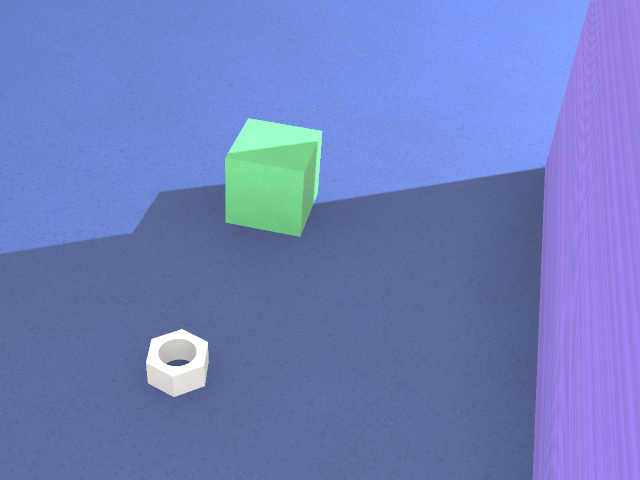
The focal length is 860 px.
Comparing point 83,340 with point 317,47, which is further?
point 317,47

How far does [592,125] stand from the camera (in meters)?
0.287

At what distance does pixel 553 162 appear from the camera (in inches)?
15.03

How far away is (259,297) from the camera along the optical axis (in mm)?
329

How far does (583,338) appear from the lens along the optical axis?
0.231 m

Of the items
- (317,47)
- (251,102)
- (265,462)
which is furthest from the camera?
(317,47)

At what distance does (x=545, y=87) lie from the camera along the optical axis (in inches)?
18.81

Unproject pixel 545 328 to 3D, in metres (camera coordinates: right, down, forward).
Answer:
(0.080, 0.031, 0.307)

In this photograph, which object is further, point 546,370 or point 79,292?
point 79,292

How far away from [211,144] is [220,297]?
0.355 feet

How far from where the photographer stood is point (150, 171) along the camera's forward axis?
15.36 inches

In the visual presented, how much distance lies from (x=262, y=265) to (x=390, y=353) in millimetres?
66

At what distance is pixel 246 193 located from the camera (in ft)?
1.156

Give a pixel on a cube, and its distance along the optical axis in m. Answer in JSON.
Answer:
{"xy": [272, 176], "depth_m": 0.344}

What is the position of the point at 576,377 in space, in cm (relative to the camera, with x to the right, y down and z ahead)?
(6.8, 3.7, 23.0)

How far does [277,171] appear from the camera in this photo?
1.122 ft

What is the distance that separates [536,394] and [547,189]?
0.119m

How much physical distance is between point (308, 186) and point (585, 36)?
12.9 cm
